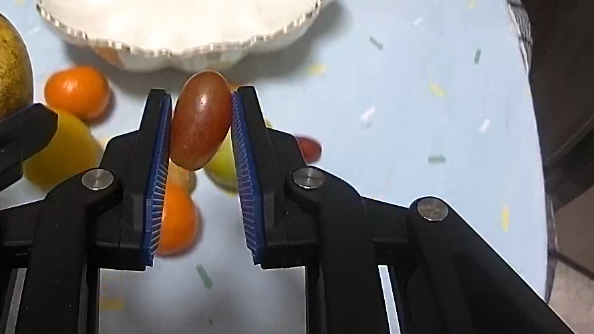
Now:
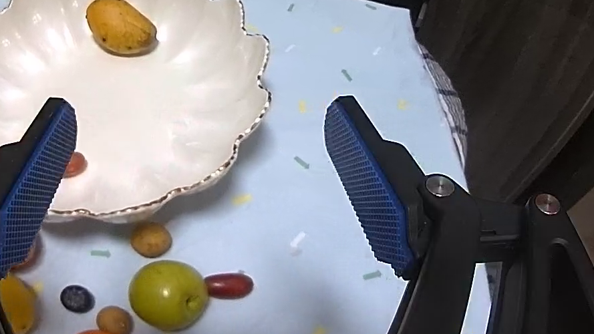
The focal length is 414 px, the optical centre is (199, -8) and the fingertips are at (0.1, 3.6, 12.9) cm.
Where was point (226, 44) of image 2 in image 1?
out of view
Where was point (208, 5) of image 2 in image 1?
out of view
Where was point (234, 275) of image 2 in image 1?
[304, 138]
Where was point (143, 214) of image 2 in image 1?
[224, 57]
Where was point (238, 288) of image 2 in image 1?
[306, 150]
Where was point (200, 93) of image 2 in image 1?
out of view
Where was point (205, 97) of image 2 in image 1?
out of view
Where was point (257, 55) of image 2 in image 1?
out of view
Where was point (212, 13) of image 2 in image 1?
out of view
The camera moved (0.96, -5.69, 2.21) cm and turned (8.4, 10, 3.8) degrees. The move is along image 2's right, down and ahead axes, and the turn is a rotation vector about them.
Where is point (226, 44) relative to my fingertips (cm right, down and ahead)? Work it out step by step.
In image 1: out of view, so can't triangulate
Estimated depth ~ 37.2 cm
Right of the camera = (x - centre x) * depth / focal length = (226 - 199) * 37.2 / 414 = 2.4 cm
Down from the camera = (y - centre y) * depth / focal length = (44 - (-8)) * 37.2 / 414 = 4.7 cm
Offset = (right, down, depth) - fingertips = (2.4, 4.7, 37.2) - (0.1, 3.6, 12.9) = (2.3, 1.1, 24.3) cm
Between the fingers? no
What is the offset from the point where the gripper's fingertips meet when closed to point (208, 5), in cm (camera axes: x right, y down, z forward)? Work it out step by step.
In image 1: out of view, so can't triangulate
Estimated depth ~ 39.6 cm
Right of the camera = (x - centre x) * depth / focal length = (208 - 199) * 39.6 / 414 = 0.9 cm
Down from the camera = (y - centre y) * depth / focal length = (5 - (-8)) * 39.6 / 414 = 1.2 cm
Offset = (right, down, depth) - fingertips = (0.9, 1.2, 39.6) - (0.1, 3.6, 12.9) = (0.8, -2.4, 26.7) cm
Between the fingers? no
